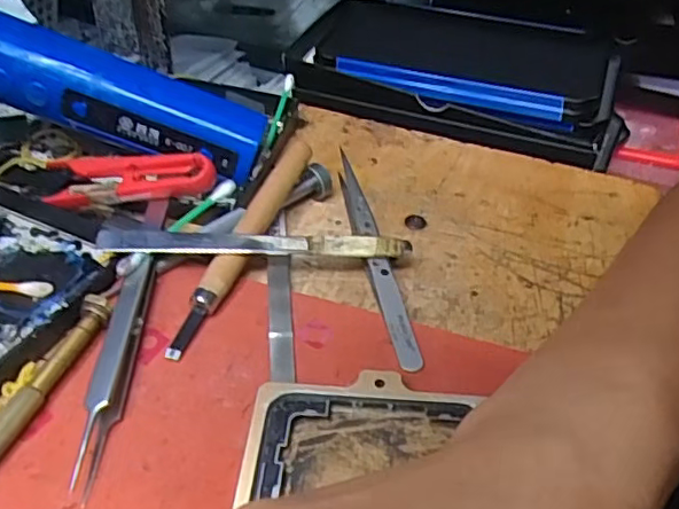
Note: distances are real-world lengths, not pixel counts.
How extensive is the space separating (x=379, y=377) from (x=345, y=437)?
25 mm

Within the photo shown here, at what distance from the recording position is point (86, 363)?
0.249m

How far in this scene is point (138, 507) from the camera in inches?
8.33

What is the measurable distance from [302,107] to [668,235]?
0.742 feet

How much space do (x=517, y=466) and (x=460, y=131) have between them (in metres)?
0.261

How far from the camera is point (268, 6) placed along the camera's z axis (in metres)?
0.658

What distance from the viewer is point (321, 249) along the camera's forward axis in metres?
0.288

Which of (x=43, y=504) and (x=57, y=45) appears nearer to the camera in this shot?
(x=43, y=504)

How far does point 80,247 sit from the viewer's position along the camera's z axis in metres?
0.298

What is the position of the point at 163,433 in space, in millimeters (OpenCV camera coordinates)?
(-59, 61, 232)

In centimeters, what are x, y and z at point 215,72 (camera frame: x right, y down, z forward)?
(-10.7, -15.7, 58.8)

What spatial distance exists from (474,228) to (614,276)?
0.097 m

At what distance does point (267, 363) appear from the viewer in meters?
0.255

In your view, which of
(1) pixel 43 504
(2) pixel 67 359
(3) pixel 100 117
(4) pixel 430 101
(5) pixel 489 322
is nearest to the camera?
(1) pixel 43 504

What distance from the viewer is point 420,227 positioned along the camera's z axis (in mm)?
325

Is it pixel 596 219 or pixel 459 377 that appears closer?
pixel 459 377

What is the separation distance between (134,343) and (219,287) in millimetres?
38

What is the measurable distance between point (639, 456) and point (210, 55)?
1.668 ft

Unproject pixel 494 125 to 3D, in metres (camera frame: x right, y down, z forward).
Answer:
(0.090, -0.074, 0.384)

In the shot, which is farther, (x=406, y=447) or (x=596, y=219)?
(x=596, y=219)

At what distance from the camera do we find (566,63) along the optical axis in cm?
43.0

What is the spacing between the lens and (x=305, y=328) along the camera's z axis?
0.268m

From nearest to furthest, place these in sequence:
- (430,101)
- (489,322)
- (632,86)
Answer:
(489,322) < (430,101) < (632,86)
